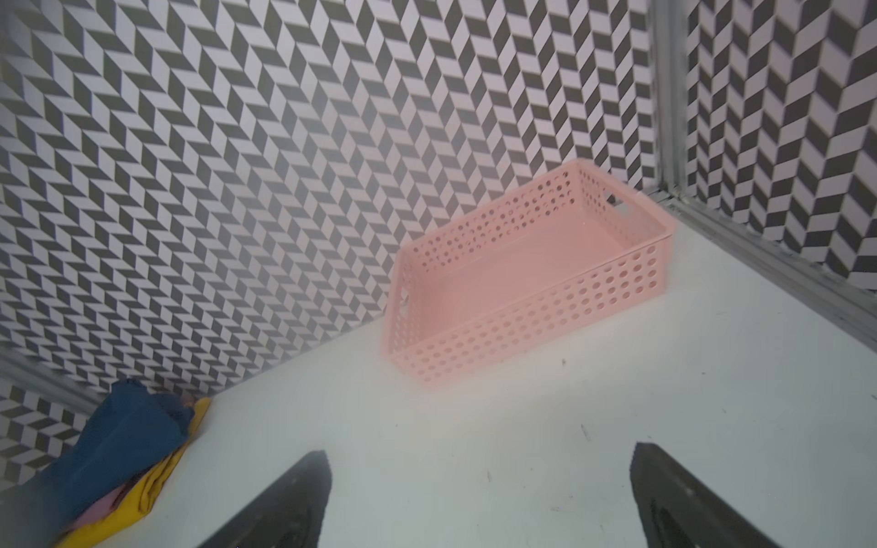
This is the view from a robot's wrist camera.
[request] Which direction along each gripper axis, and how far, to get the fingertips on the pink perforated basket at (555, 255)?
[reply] Right 152 millimetres, down 84 millimetres and forward 361 millimetres.
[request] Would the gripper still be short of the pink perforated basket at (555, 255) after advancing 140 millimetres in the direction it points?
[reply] Yes.
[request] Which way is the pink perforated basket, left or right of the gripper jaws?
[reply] Right.
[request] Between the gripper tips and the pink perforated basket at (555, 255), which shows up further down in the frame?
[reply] The gripper tips.
